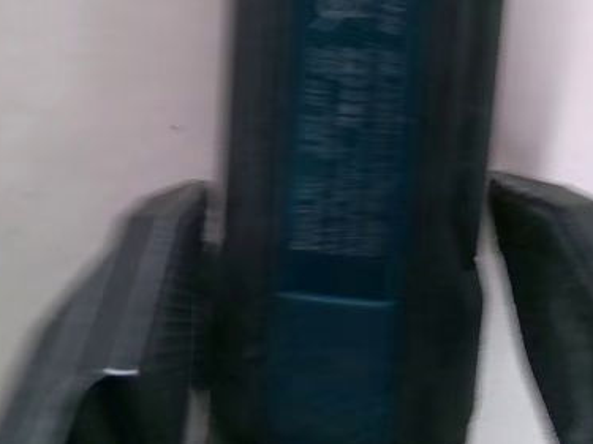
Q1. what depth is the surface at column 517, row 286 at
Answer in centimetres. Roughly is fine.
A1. 9 centimetres, roughly.

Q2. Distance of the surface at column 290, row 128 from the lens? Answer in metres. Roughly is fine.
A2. Estimated at 0.07 metres.

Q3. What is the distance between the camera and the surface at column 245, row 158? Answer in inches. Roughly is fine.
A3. Looks like 3 inches.

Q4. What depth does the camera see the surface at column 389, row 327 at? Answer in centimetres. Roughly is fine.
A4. 8 centimetres, roughly.

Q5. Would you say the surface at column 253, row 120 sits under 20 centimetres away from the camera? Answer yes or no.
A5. Yes.

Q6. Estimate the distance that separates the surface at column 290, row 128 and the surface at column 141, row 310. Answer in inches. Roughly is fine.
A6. My estimate is 1 inch.

